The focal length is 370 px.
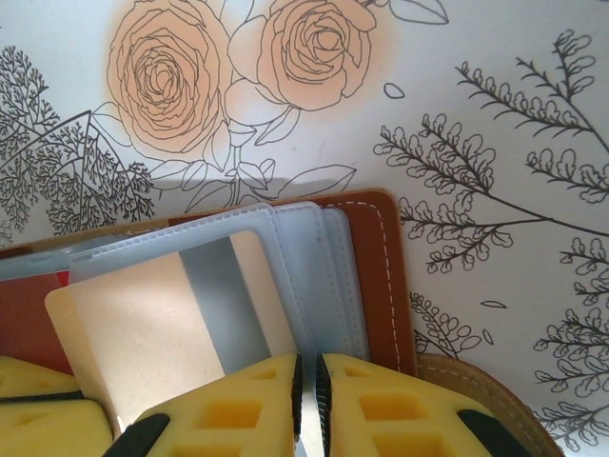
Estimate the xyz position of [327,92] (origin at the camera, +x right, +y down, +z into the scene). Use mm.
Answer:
(5, -30, 83)

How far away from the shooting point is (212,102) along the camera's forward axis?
0.093m

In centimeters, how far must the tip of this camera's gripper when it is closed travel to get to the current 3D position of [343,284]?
2.5

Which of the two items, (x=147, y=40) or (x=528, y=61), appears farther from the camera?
(x=147, y=40)

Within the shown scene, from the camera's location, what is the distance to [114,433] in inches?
3.82

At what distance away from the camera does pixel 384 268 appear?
85 mm

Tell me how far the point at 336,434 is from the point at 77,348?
68mm

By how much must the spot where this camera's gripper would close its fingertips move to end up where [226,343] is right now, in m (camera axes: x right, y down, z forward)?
(-0.021, -0.007, 0.000)

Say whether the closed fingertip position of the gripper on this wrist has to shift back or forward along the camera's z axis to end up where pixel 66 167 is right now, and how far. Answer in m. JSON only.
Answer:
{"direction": "forward", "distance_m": 0.023}

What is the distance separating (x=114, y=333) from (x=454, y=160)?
0.291ft

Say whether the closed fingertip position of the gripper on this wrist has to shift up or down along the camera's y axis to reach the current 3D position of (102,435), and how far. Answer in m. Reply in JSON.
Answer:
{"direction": "down", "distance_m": 0.017}

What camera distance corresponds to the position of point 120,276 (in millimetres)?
88

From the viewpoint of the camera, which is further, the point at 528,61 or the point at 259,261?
the point at 259,261

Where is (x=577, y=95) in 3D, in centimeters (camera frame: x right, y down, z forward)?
(4.9, -2.4, 6.7)

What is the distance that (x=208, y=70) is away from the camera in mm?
92

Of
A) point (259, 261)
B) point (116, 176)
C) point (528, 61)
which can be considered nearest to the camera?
point (528, 61)

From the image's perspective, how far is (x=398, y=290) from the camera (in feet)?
0.279

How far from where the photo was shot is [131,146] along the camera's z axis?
4.15 inches

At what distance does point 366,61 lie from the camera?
0.257 ft

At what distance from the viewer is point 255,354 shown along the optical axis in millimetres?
94

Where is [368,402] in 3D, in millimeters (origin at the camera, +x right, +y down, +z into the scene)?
(12, 33, 70)

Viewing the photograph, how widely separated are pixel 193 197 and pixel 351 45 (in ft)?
0.184

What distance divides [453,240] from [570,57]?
4.0cm

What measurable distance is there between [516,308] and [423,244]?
2.4 cm

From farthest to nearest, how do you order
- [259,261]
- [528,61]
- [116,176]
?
[116,176] > [259,261] > [528,61]

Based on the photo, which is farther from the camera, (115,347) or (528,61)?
(115,347)

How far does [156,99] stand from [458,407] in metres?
0.100
